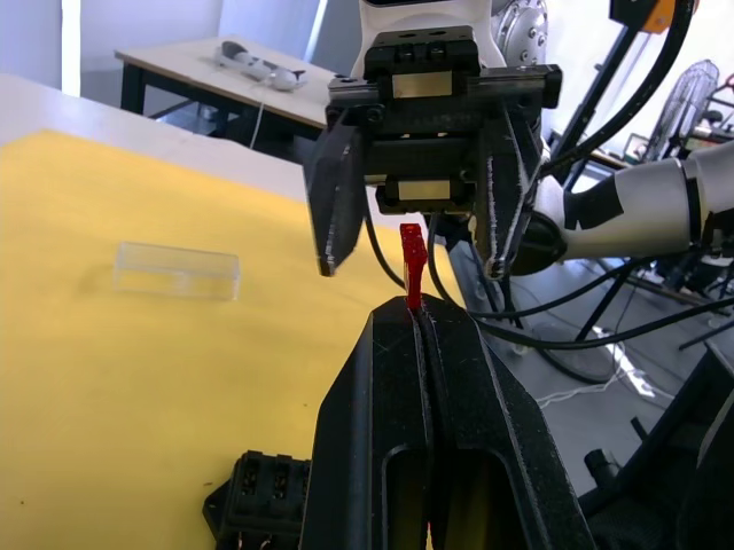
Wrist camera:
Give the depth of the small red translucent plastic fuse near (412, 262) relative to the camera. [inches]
3.7
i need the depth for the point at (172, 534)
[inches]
8.5
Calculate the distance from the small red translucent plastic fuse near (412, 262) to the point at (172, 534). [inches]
8.0
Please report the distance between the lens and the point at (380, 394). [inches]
2.5
